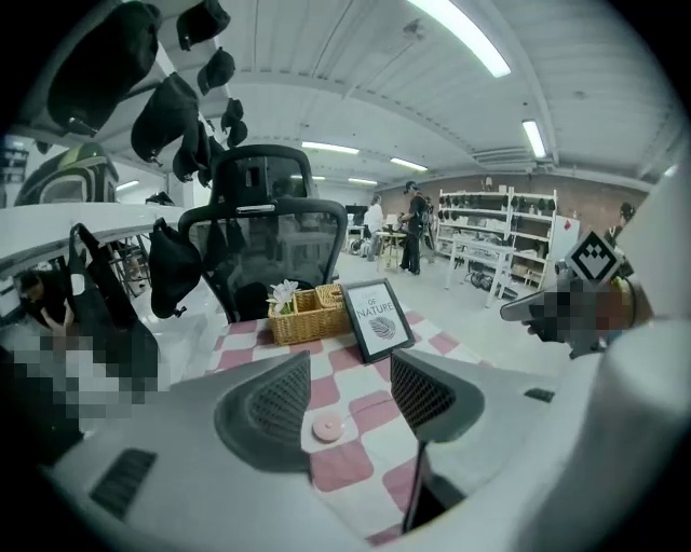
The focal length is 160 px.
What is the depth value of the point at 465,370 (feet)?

0.2ft

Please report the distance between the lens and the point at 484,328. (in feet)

4.4ft

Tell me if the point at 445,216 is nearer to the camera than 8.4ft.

no

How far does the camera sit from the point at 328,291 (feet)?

1.6ft

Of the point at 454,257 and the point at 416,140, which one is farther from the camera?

the point at 416,140

